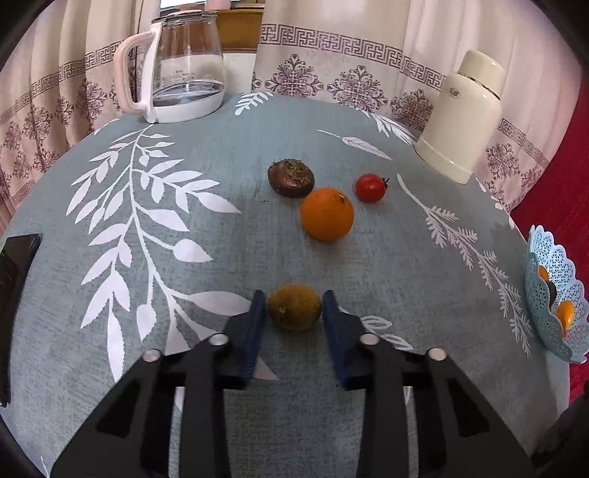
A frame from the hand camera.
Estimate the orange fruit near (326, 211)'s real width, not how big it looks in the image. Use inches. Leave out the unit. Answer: 1.5
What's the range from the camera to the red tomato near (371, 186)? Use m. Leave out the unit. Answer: 0.197
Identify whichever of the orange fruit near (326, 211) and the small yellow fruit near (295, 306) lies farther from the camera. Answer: orange fruit
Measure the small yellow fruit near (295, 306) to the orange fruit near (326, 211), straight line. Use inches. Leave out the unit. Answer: 2.8
